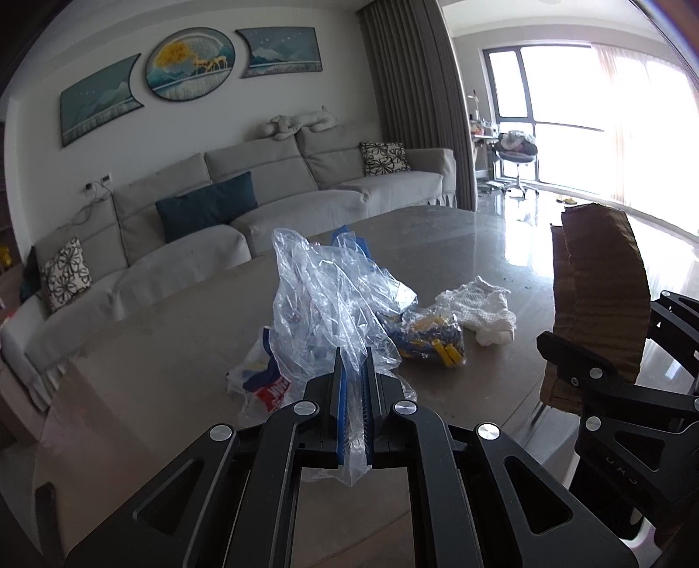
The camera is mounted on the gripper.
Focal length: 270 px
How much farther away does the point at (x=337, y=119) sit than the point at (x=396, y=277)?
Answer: 160.6 cm
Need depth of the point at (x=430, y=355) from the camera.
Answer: 26.0 cm
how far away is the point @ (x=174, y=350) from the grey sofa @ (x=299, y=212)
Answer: 108.5 cm
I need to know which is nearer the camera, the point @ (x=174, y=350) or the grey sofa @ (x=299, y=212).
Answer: The point @ (x=174, y=350)
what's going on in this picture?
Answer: a black gripper is holding a clear plastic bag over a table with some other packaging and a white cloth on it, in a living room with a long grey sofa.
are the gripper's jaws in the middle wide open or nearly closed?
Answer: nearly closed
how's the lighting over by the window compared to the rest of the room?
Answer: very bright, overexposed
